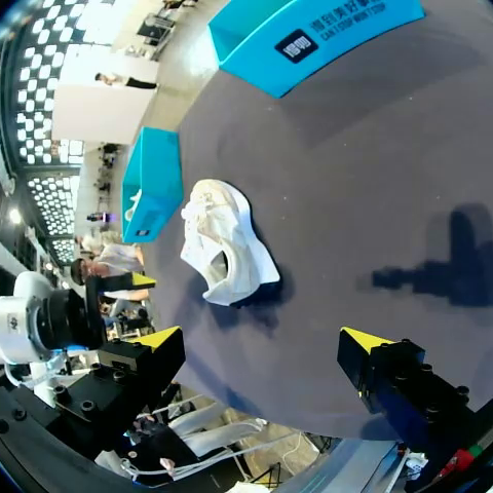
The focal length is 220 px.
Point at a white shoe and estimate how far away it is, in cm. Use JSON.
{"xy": [223, 249], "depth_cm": 33.7}
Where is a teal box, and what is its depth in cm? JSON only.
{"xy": [152, 174], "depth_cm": 55.6}
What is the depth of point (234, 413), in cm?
188.4
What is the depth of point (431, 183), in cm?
18.9
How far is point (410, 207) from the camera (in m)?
0.213
